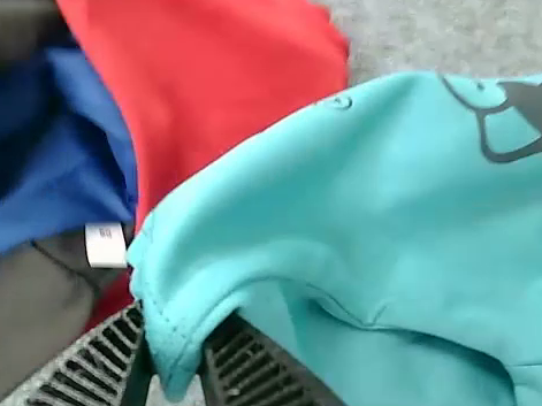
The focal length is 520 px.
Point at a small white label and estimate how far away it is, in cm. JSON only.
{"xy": [105, 245], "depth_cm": 20.1}
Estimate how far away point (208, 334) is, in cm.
11.6
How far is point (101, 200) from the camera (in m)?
0.20
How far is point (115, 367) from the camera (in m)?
0.10
